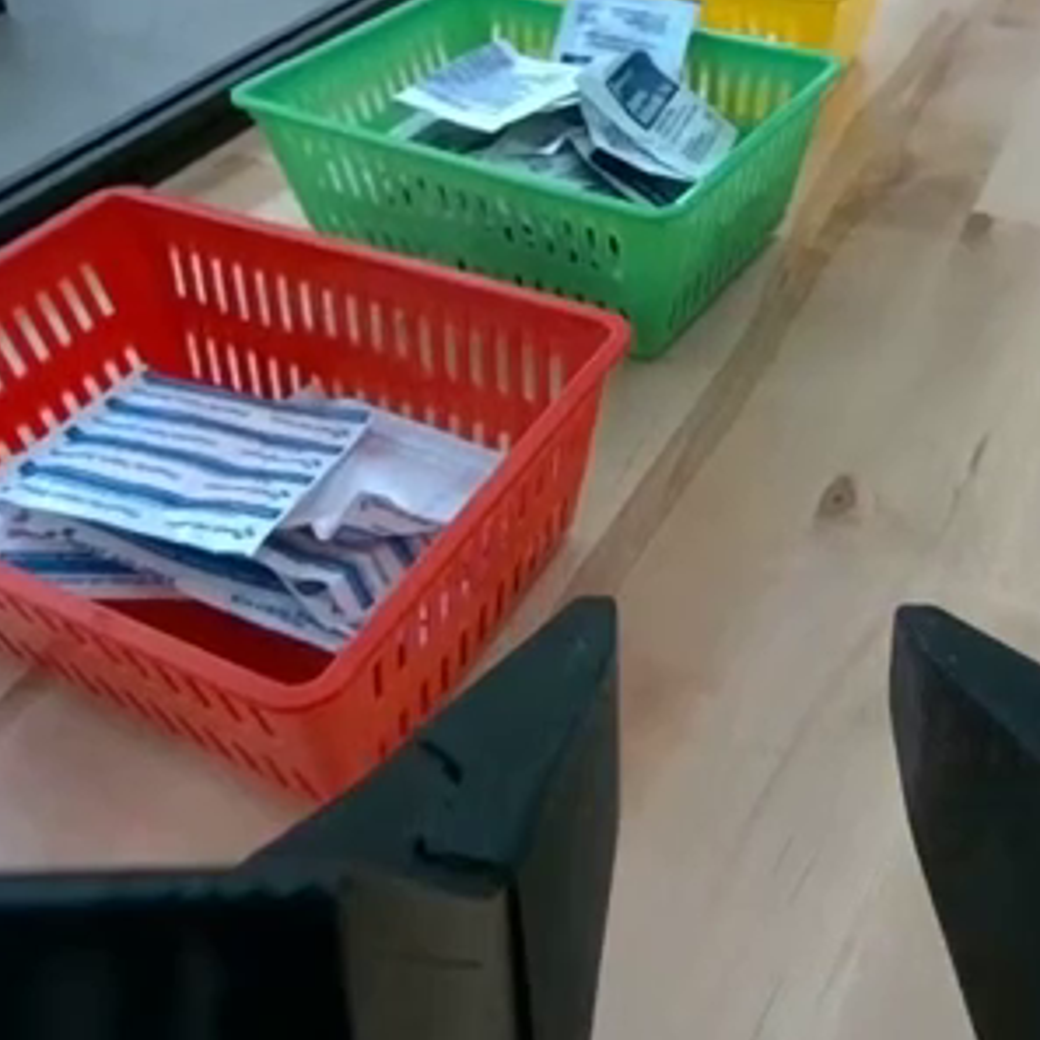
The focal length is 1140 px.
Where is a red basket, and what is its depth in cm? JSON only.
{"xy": [166, 285], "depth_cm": 29.6}
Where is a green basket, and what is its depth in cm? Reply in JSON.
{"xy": [639, 260], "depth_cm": 30.5}
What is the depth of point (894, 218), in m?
0.394
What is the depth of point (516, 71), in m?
0.351
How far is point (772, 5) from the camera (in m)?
0.401
